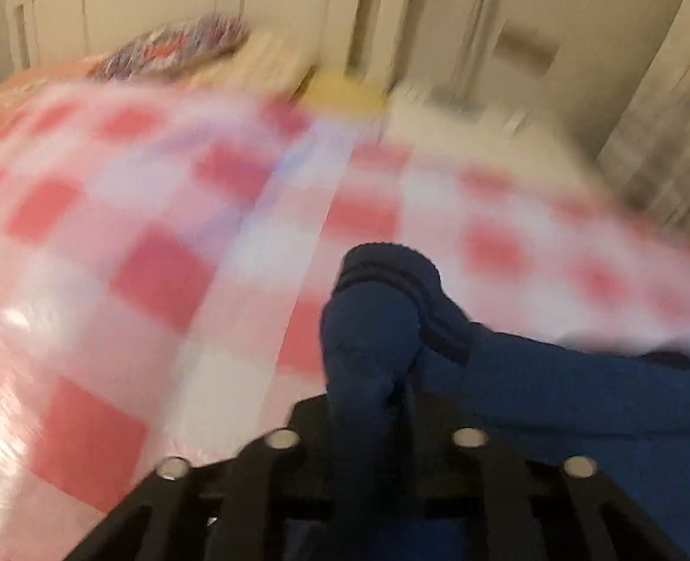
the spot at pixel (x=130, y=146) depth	0.239 m
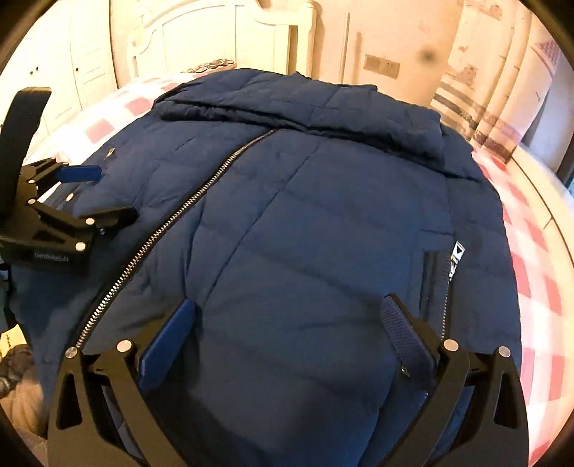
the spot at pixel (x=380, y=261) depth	0.122 m
